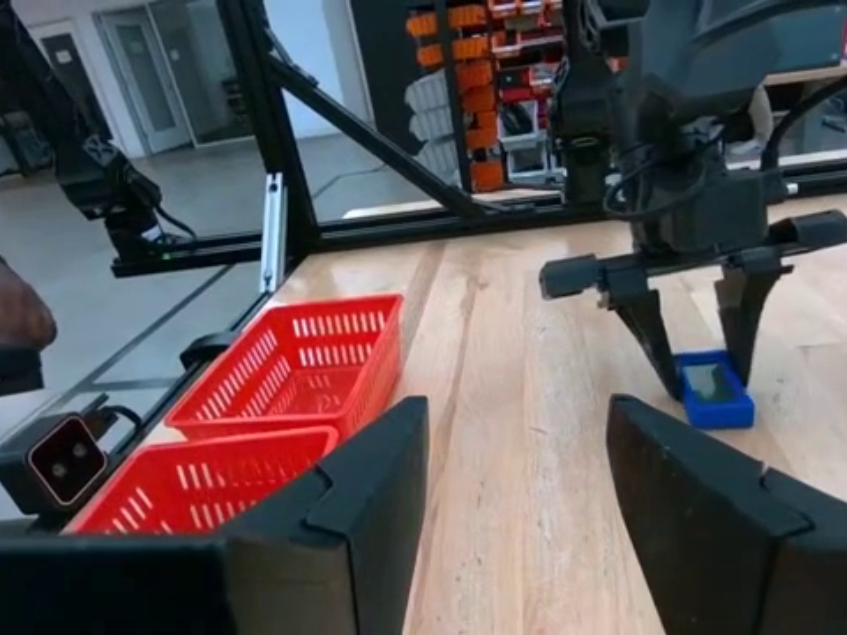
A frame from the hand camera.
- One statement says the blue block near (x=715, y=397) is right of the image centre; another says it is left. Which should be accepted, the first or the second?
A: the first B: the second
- A
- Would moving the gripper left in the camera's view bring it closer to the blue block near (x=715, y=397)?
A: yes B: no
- B
